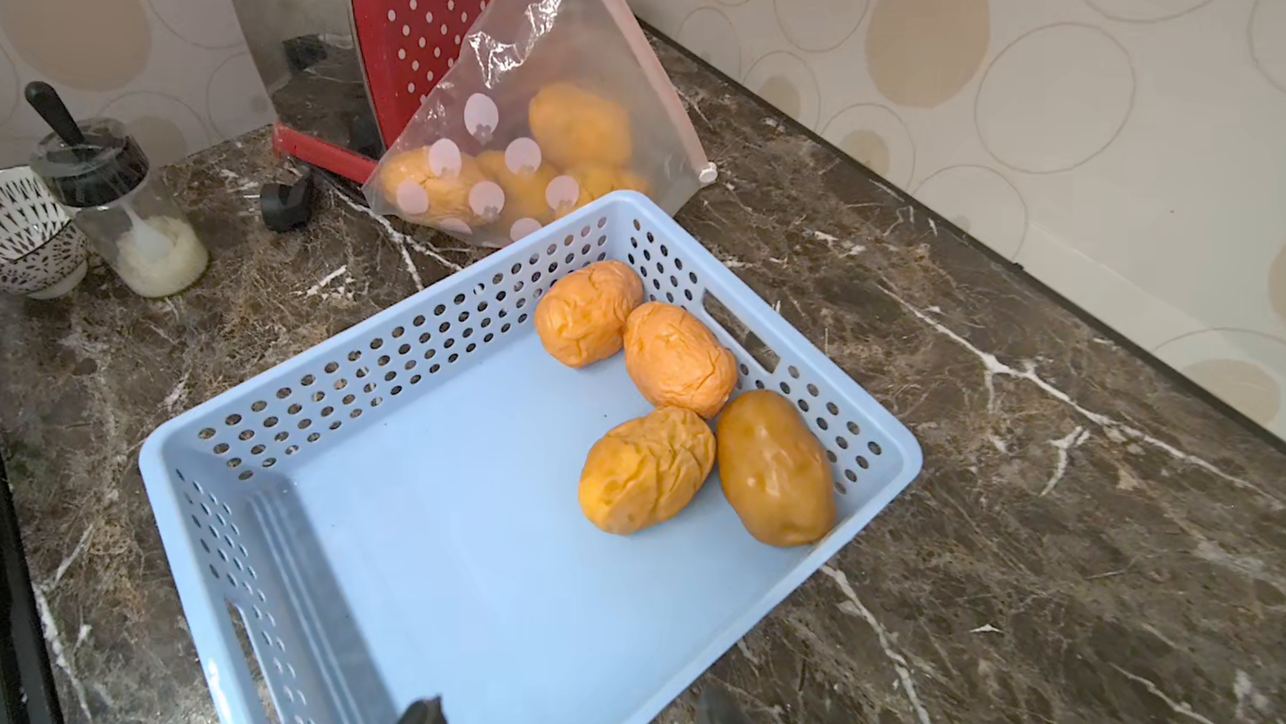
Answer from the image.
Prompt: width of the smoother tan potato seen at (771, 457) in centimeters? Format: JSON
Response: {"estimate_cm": 5.9}

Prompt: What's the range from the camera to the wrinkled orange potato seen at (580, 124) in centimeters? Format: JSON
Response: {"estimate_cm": 39.6}

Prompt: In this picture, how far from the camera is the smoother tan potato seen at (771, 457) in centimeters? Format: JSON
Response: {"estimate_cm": 33.4}

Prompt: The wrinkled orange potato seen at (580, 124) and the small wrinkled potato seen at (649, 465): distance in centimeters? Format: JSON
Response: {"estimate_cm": 22.0}

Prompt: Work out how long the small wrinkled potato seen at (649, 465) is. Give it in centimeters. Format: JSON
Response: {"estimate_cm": 8.7}

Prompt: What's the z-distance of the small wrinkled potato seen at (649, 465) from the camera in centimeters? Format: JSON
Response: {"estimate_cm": 33.3}

